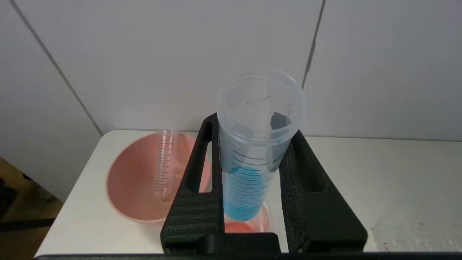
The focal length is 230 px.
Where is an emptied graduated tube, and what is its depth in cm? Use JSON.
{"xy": [164, 177], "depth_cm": 36.3}
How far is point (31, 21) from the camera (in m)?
0.322
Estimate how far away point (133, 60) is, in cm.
36.1
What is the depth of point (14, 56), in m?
0.370
